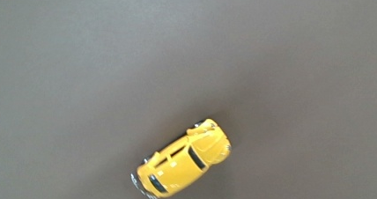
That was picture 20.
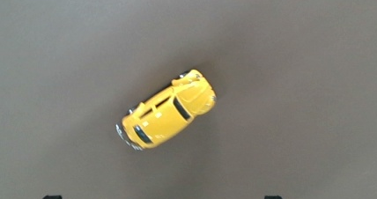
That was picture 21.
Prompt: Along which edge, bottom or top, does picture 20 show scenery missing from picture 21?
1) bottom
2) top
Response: 2

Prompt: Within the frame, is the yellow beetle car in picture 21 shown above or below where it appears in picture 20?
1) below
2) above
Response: 2

